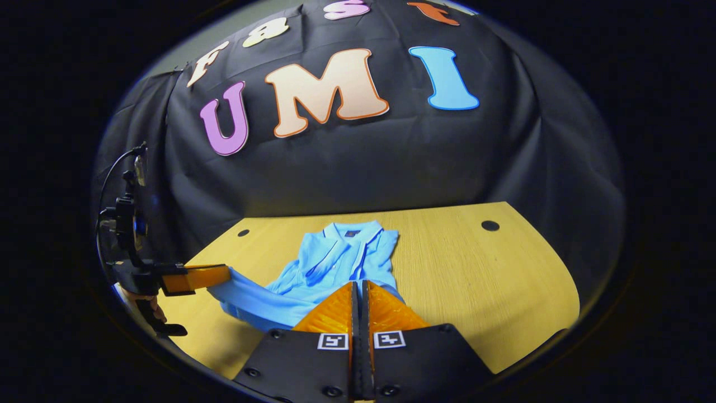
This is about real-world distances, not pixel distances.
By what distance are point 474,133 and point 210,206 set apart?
41.15 inches

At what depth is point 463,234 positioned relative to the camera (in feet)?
1.27

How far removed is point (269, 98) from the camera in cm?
42.7

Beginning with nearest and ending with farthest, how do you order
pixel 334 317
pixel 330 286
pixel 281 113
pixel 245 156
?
pixel 334 317 → pixel 330 286 → pixel 281 113 → pixel 245 156

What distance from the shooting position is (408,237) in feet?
1.40

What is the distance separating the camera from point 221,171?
20.90 inches

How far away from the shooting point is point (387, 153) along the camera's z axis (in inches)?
19.03

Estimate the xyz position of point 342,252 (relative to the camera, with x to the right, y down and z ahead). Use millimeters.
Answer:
(-37, 123, 400)

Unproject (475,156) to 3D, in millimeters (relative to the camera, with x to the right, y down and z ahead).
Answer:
(359, -173, 446)

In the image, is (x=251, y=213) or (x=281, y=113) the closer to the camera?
(x=281, y=113)

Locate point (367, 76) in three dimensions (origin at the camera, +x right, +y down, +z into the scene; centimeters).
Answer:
(2.6, -41.8, 38.3)

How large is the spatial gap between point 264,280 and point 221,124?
624mm

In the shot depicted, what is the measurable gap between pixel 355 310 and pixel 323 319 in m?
0.02

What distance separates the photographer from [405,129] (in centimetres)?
44.3

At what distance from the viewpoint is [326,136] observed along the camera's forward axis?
18.77 inches

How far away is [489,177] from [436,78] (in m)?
0.40

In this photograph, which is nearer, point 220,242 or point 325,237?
point 325,237

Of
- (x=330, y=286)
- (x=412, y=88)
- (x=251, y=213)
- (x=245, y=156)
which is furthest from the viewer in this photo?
(x=251, y=213)

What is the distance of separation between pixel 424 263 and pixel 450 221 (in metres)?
0.19

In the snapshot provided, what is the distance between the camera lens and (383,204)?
56.5cm

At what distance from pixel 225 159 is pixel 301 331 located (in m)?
0.70

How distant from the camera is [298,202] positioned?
1.973 feet

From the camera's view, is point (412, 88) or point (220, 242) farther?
point (220, 242)
